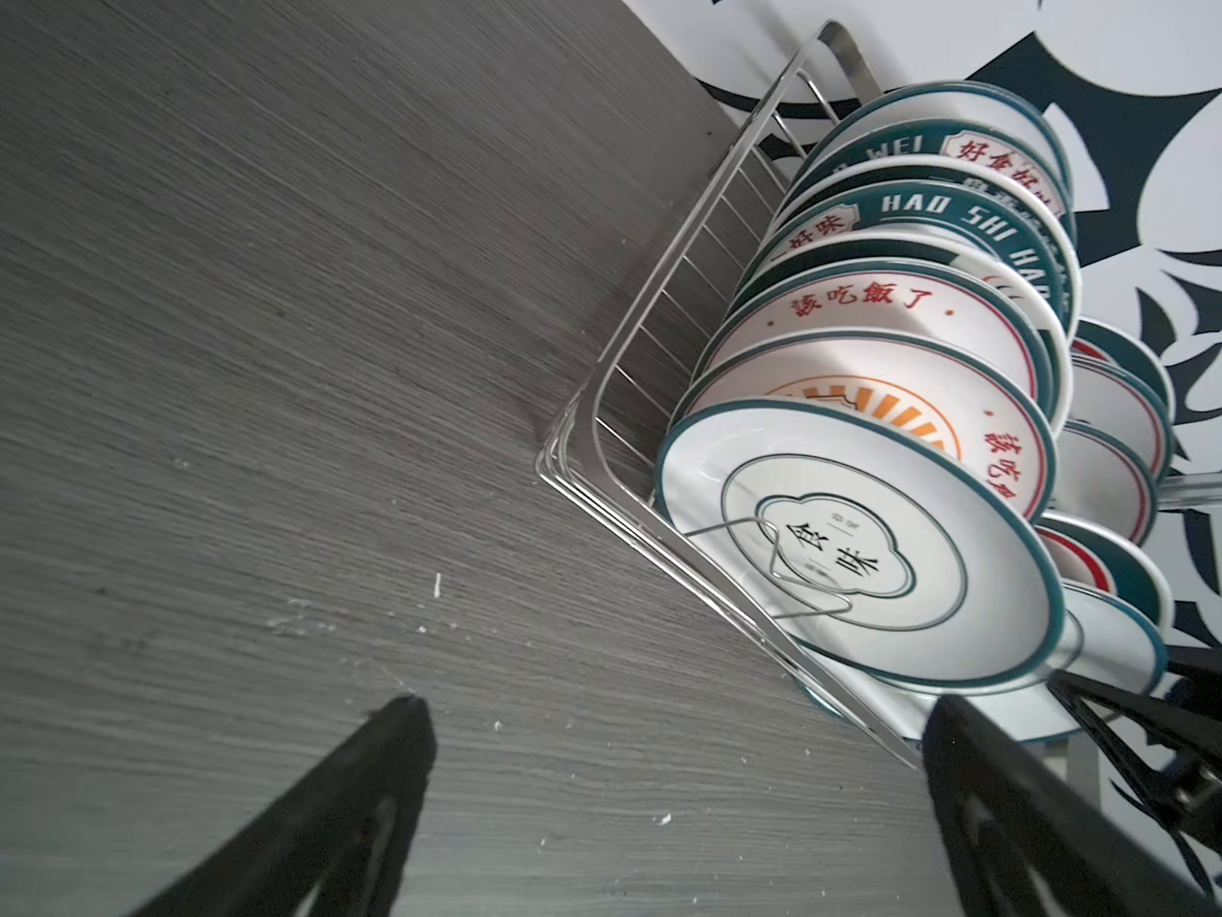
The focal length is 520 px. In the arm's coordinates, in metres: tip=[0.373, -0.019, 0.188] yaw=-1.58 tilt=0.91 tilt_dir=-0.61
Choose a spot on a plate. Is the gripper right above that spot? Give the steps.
Plate: at (887, 528)
Where the gripper would land: (431, 638)
Error right in the picture ≈ 0.147 m
Error up in the picture ≈ 0.043 m
Picture right, in the arm's axes = (cos(yaw), sin(yaw)) = (cos(-1.58), sin(-1.58)) = (-0.009, -1.000)
Picture up, in the arm's axes = (-sin(yaw), cos(yaw)) = (1.000, -0.009)
Move = error right × picture right + error up × picture up = 0.147 × (-0.009, -1.000) + 0.043 × (1.000, -0.009) = (0.042, -0.147) m
Target = tip + move = (0.373, -0.019) + (0.042, -0.147) = (0.415, -0.166) m
Length of the move = √(0.042² + (-0.147)²) = 0.153 m
Lined up (within 0.02 m)? 0.153 ≥ 0.02, so no
